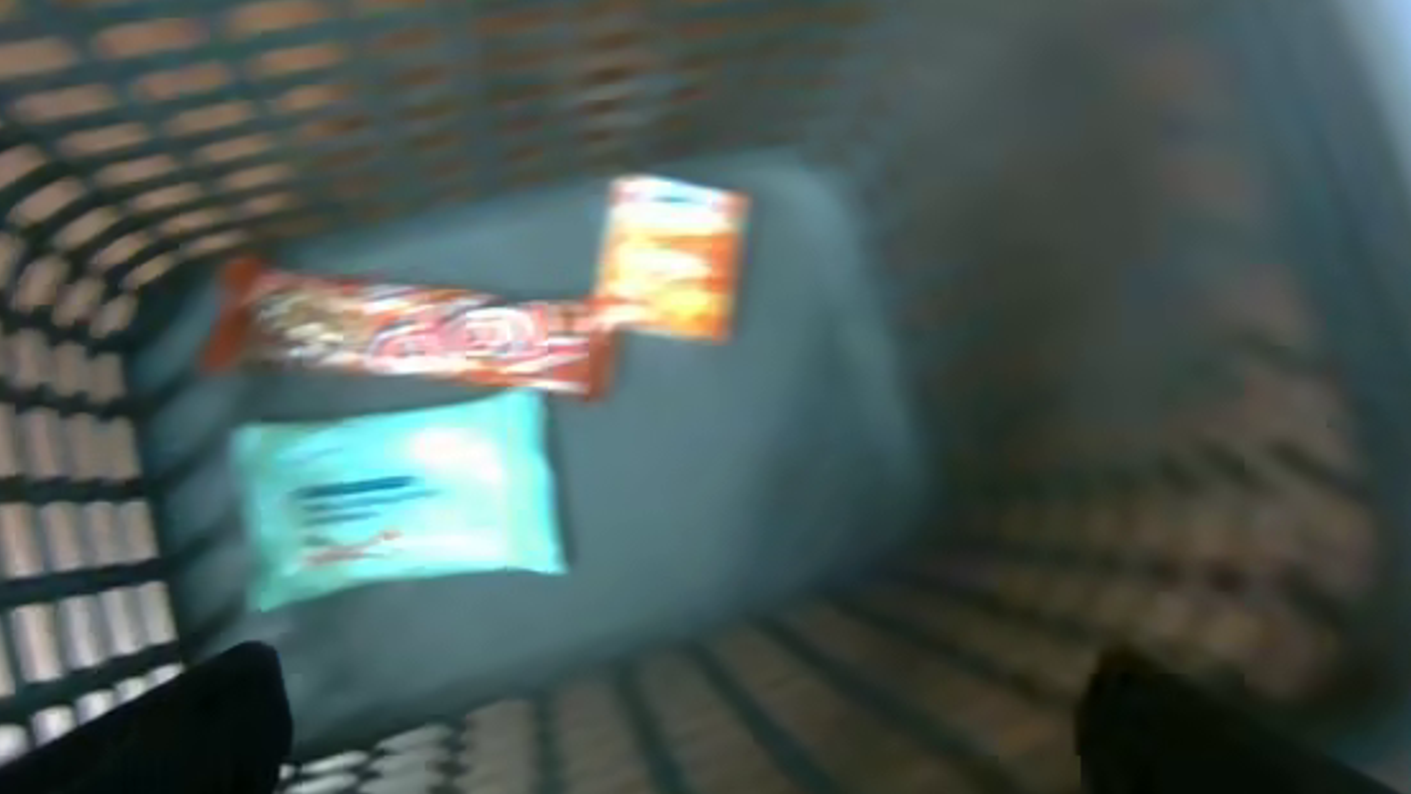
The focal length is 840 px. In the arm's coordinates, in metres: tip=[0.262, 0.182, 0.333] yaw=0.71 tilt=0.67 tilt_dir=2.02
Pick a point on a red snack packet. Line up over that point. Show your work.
Red snack packet: at (308, 321)
Where the gripper would land: (542, 587)
Error right in the image ≈ -0.114 m
Error up in the image ≈ 0.122 m
Image right, in the arm's axes = (cos(yaw), sin(yaw)) = (cos(0.71), sin(0.71)) = (0.758, 0.652)
Image up, in the arm's axes = (-sin(yaw), cos(yaw)) = (-0.652, 0.758)
Move = error right × image right + error up × image up = -0.114 × (0.758, 0.652) + 0.122 × (-0.652, 0.758) = (-0.166, 0.018) m
New position = tip + move = (0.262, 0.182) + (-0.166, 0.018) = (0.096, 0.200) m
Distance to move = √((-0.166)² + 0.018²) = 0.167 m
Already lined up (within 0.02 m)? 0.167 ≥ 0.02, so no
